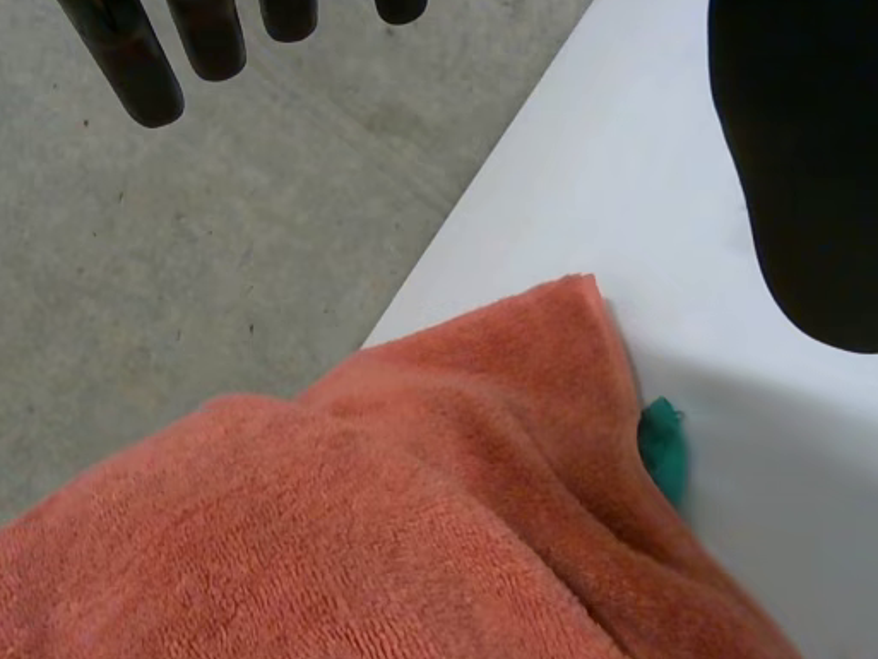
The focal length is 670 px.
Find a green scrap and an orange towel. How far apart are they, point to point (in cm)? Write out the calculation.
Green scrap: at (661, 451), depth: about 26.4 cm
Orange towel: at (350, 546), depth: about 20.1 cm
Offset across the image: about 11.7 cm
Depth offset = 26.4 - 20.1 = 6.3 cm
Straight-line distance = sqrt(offset across the image^2 + depth offset^2) = sqrt(11.7^2 + 6.3^2) = 13.3 cm
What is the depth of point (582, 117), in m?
0.544
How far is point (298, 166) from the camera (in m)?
0.632
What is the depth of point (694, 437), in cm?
26.6
